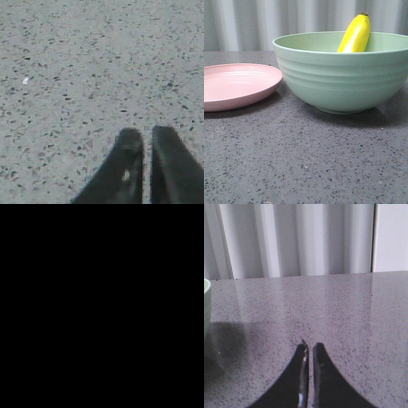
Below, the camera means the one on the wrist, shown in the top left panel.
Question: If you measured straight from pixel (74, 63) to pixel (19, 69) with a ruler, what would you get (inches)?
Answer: 1.0 inches

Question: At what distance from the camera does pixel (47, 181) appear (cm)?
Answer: 17.3 centimetres

